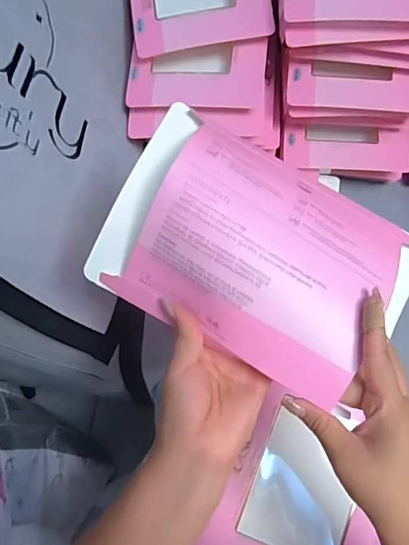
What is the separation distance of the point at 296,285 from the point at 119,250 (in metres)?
0.13

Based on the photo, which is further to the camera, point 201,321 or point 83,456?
point 83,456

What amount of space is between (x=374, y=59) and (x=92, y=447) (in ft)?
2.41

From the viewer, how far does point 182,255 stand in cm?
31.3

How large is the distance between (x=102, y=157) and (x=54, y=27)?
0.12 m

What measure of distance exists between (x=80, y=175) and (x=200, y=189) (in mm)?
218

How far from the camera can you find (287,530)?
1.460ft

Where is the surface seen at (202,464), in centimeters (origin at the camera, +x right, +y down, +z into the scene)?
(-0.1, 13.0, 29.3)

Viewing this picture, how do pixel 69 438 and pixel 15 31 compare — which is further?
pixel 69 438

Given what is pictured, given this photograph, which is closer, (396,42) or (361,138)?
(396,42)

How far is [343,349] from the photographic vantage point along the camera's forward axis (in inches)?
11.96

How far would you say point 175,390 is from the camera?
0.30 metres

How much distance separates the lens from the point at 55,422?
2.446 feet

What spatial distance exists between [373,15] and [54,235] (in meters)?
0.41

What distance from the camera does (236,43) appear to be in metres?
0.55

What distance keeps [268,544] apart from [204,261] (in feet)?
1.07

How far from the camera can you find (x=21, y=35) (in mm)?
437

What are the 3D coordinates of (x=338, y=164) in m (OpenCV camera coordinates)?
(0.175, -0.138, 0.604)

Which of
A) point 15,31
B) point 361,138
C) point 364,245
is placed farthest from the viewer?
point 361,138

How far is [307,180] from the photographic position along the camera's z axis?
0.36m

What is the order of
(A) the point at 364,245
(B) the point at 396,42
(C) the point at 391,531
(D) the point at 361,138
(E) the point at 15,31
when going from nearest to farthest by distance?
(C) the point at 391,531 → (A) the point at 364,245 → (E) the point at 15,31 → (B) the point at 396,42 → (D) the point at 361,138

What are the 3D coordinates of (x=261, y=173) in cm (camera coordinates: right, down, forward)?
(4.1, -6.9, 32.9)

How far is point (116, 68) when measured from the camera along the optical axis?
1.848ft
